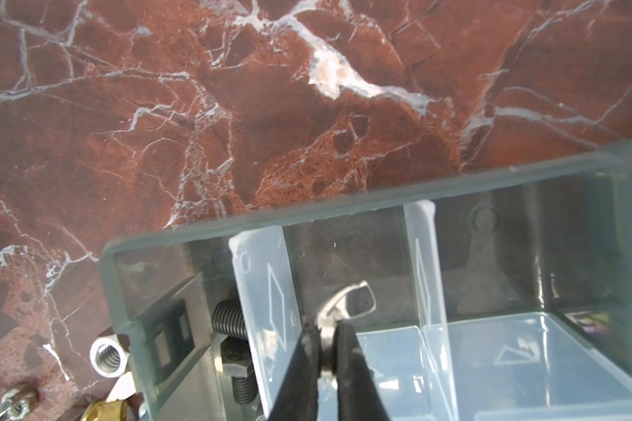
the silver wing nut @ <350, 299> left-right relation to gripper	right
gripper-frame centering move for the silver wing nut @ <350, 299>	right: 16 millimeters and down: 36 millimeters
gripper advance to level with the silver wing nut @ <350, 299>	46 millimeters
